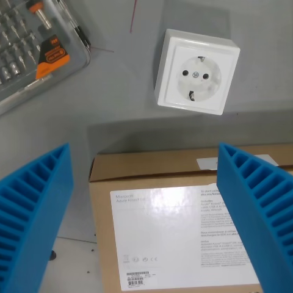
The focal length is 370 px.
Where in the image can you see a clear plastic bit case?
(9, 52)

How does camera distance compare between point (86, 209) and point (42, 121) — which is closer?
point (42, 121)

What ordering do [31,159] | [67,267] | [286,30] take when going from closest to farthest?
[286,30] → [31,159] → [67,267]

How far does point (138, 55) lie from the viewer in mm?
362

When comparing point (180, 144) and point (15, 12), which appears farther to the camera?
point (180, 144)

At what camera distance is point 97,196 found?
1.166 ft

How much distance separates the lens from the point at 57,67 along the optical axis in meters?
0.34

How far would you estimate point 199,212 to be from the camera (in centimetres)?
36.3

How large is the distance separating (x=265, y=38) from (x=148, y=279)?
27.3 cm

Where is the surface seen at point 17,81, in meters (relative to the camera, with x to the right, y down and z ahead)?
(-0.122, -0.062, 0.352)

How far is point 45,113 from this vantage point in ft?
1.26

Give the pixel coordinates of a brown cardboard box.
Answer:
[147,171]

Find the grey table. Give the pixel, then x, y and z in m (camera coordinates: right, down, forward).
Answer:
(122,97), at (-0.024, -0.050, 0.380)

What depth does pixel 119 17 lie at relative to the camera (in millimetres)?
348

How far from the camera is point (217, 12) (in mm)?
347

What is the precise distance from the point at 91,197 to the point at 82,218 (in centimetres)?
9.5

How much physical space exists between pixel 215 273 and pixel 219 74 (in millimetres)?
211

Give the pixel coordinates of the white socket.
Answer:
(197, 73)

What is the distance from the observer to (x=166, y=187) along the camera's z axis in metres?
0.35

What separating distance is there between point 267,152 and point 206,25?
142mm

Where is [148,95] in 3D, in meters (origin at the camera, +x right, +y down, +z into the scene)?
(0.002, -0.052, 0.379)

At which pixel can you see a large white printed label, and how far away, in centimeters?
(171,238), 37.5 centimeters
